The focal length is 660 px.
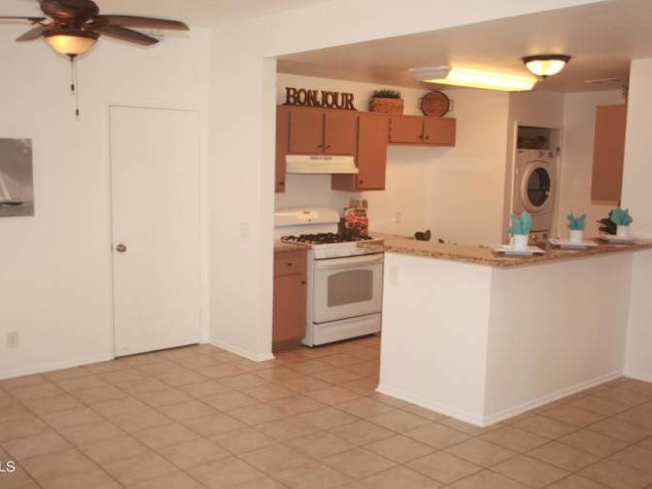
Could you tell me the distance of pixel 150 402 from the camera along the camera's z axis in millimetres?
4460

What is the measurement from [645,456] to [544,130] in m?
4.53

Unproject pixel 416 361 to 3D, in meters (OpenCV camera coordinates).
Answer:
(0.62, 0.80, 4.53)

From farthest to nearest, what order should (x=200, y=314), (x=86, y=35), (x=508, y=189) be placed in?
(x=508, y=189)
(x=200, y=314)
(x=86, y=35)

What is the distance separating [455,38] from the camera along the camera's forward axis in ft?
13.6

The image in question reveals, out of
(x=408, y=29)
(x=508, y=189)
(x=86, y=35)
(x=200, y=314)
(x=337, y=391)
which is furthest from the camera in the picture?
(x=508, y=189)

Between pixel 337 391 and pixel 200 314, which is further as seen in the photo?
pixel 200 314

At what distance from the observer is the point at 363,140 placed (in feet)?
21.1

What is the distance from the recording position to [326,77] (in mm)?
6461

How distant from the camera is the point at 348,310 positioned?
6.04m

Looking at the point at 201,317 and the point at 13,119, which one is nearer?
the point at 13,119

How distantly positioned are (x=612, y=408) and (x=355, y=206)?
315cm

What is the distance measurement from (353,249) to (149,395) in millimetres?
2284

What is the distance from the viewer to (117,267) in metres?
5.33

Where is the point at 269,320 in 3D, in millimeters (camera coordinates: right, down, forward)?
(-466, 623, 5452)

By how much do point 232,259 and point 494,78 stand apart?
8.44 ft

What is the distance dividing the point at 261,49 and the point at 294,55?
0.32m

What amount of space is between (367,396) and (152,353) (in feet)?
6.51

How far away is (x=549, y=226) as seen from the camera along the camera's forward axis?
751 cm

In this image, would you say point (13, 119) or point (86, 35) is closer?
point (86, 35)

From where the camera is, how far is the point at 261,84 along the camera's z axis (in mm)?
5171

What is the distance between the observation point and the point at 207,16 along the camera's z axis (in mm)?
5072

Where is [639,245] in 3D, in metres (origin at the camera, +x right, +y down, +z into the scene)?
(2.24, 0.01, 4.76)
